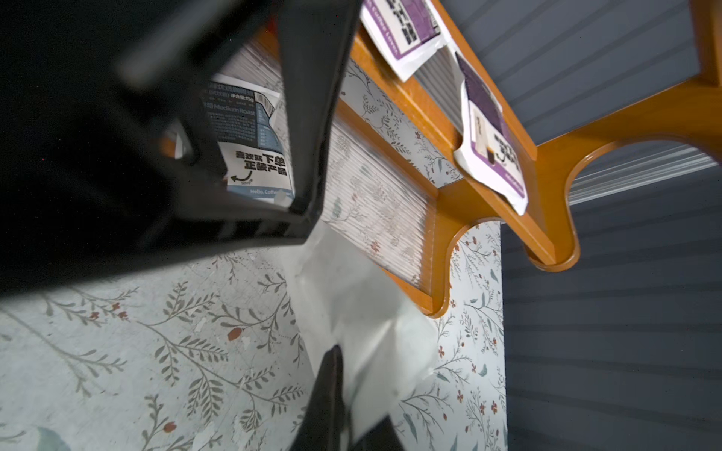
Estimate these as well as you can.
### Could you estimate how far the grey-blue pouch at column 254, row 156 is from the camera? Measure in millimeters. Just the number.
205

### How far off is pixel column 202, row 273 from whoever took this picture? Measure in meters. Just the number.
0.196

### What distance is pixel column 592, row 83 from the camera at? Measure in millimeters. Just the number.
440

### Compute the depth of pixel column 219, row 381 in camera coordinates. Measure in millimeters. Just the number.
184

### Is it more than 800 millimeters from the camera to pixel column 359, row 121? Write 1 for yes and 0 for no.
0

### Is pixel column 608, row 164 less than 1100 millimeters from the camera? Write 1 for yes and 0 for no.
1

